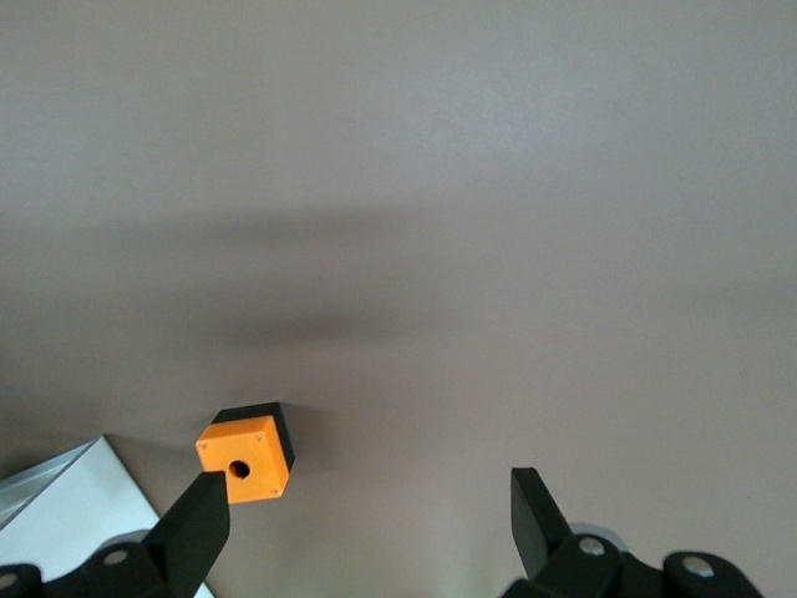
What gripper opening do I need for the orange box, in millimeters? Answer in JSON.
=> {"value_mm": 92}
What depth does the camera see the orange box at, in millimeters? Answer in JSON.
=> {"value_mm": 480}
